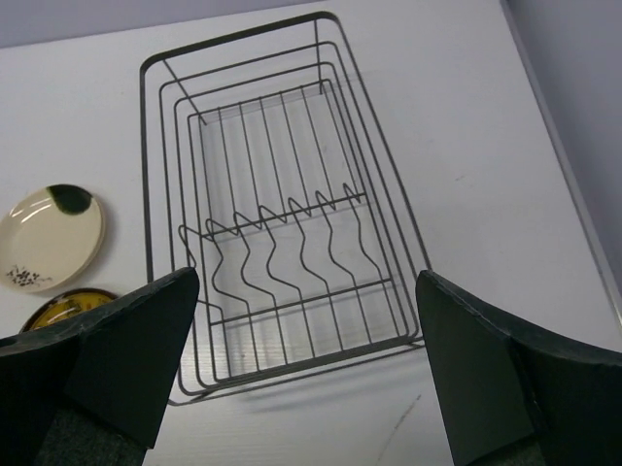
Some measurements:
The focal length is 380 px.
- the spot at pixel (x=307, y=153) z distance from camera: 52 cm
- the spot at pixel (x=141, y=342) z distance from camera: 10 cm
- the spot at pixel (x=50, y=440) z distance from camera: 7 cm
- the spot at pixel (x=329, y=230) z distance from camera: 47 cm
